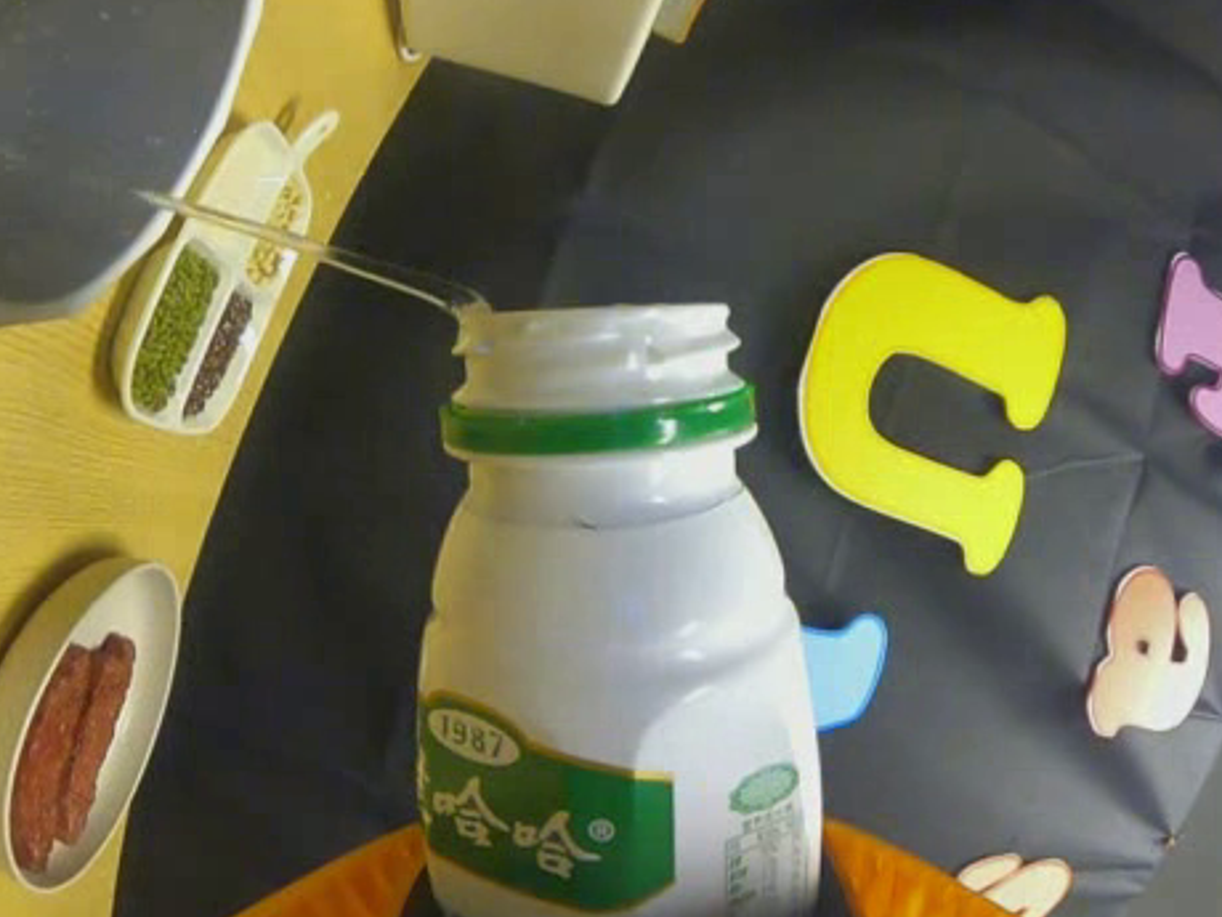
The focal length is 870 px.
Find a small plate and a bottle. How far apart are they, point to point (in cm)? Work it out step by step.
Small plate: at (120, 594), depth ≈ 33.9 cm
Bottle: at (614, 673), depth ≈ 8.7 cm
Gap across the image ≈ 23.3 cm
Depth gap = 33.9 - 8.7 = 25.2 cm
Distance = √(gap across the image² + depth gap²) = √(23.3² + 25.2²) = 34.3 cm
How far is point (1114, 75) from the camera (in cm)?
72.3
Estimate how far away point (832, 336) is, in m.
0.65
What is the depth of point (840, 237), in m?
0.65
